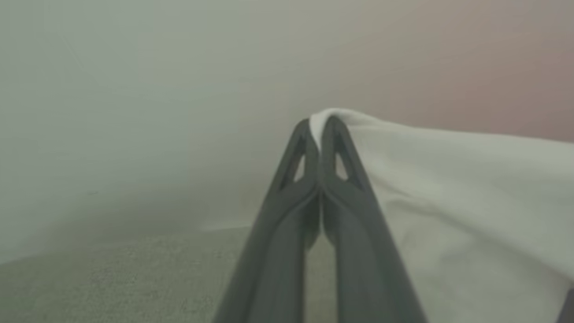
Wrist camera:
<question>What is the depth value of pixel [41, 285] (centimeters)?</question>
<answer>Roughly 30.8 cm.</answer>
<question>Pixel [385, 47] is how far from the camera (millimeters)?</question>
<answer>Roughly 360 mm.</answer>
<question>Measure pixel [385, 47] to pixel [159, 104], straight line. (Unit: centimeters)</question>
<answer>Roughly 24.6 cm.</answer>
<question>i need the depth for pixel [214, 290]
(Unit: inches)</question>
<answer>Roughly 11.0 in.</answer>
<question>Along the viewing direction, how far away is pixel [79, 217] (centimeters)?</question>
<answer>Roughly 54.8 cm.</answer>
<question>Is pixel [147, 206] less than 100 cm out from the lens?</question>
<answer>Yes.</answer>
